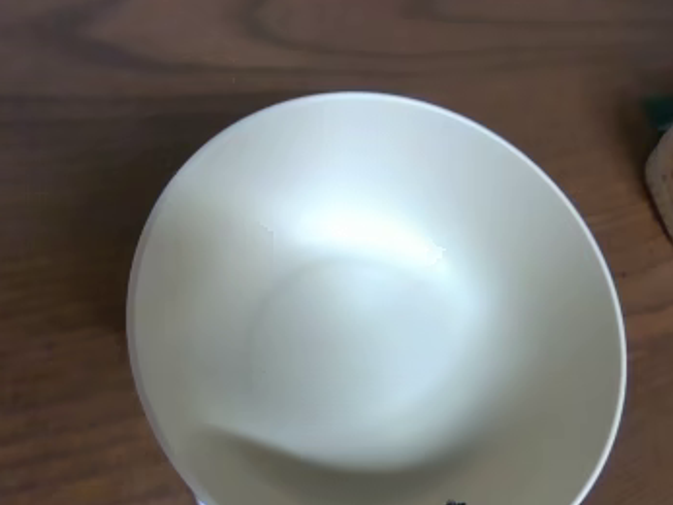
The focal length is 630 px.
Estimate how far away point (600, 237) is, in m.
0.38
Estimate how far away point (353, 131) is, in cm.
23.0
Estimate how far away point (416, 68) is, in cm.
36.8
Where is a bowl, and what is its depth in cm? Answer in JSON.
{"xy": [375, 319], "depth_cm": 27.4}
